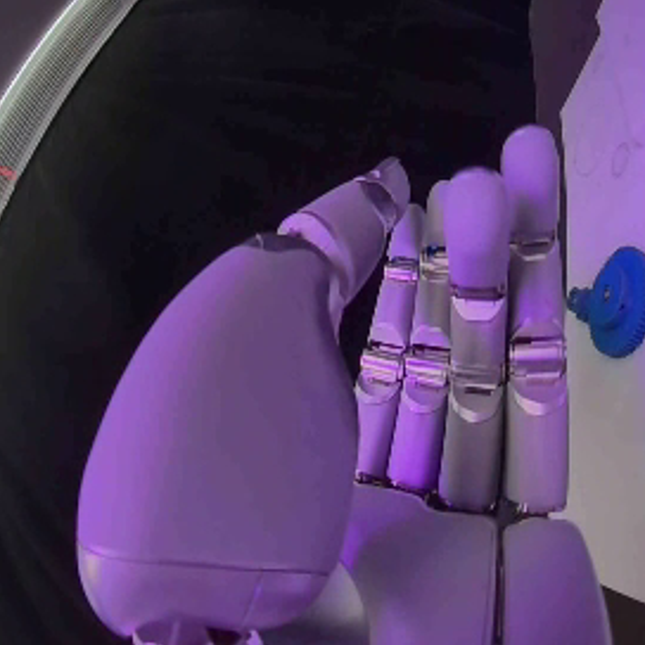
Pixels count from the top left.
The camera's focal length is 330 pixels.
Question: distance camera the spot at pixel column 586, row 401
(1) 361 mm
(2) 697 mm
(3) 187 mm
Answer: (3) 187 mm

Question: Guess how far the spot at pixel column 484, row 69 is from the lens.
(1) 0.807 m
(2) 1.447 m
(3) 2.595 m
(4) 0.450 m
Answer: (1) 0.807 m

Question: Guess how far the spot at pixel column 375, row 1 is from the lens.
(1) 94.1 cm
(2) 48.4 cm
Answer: (1) 94.1 cm

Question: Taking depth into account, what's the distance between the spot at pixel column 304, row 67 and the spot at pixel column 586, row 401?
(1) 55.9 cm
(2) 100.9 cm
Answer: (2) 100.9 cm

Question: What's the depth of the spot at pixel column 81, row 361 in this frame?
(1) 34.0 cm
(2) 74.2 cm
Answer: (2) 74.2 cm

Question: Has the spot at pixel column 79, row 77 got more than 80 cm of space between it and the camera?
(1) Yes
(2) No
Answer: (1) Yes

